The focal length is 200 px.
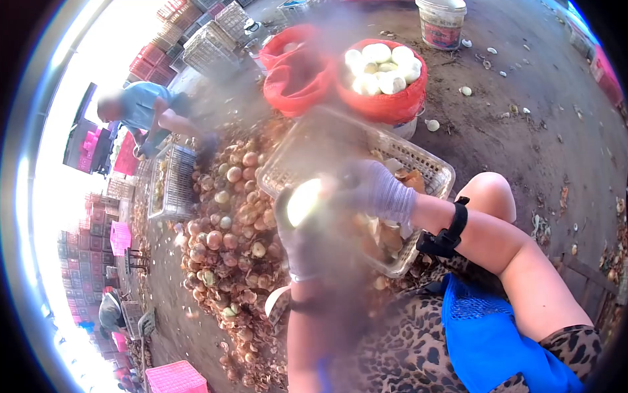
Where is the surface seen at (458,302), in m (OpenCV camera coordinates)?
(0.203, 0.152, 0.207)

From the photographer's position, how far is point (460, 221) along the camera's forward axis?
22.7 centimetres

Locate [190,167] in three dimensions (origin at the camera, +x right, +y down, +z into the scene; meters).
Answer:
(-0.902, -0.212, 1.270)

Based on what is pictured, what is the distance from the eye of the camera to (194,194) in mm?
1226

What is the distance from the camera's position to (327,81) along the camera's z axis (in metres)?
0.581

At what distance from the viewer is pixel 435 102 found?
2.617 ft

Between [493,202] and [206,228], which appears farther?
[206,228]

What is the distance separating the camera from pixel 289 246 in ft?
1.026

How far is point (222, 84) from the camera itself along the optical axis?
159.2 centimetres

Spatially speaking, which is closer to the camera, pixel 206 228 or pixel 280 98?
pixel 280 98

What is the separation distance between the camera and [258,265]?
951 mm

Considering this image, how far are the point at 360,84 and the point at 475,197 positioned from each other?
446 mm

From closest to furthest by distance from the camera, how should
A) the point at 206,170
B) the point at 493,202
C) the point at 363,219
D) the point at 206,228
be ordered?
the point at 493,202 → the point at 363,219 → the point at 206,228 → the point at 206,170

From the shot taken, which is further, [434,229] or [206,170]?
[206,170]

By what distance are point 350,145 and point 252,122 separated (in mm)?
742

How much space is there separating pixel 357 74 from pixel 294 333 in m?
0.698

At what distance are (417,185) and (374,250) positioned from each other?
0.863 ft

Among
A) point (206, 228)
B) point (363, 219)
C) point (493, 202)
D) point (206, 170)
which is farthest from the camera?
point (206, 170)

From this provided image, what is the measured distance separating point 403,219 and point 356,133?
52.0 cm

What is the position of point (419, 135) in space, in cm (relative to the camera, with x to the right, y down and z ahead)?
(47.2, -28.3, 80.7)

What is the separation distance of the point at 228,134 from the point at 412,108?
3.830ft

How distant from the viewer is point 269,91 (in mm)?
672

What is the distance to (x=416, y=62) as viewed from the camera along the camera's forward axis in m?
0.456
